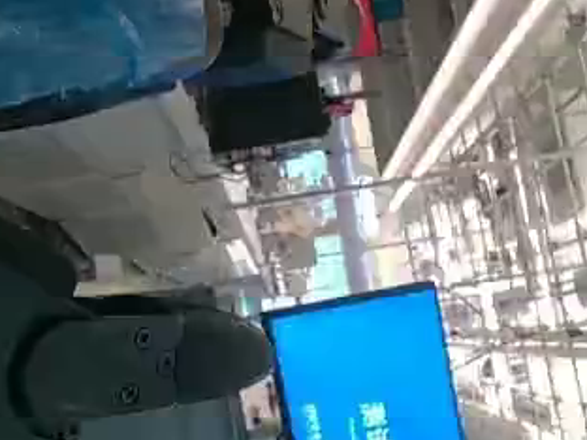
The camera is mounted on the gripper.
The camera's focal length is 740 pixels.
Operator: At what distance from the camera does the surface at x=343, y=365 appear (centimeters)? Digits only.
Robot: 125.7
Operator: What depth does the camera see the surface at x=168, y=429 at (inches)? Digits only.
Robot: 37.4
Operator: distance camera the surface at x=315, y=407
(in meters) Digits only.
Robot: 1.243
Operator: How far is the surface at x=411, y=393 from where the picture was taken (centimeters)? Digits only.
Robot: 126.3
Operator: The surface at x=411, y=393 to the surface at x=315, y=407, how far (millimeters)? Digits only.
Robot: 165
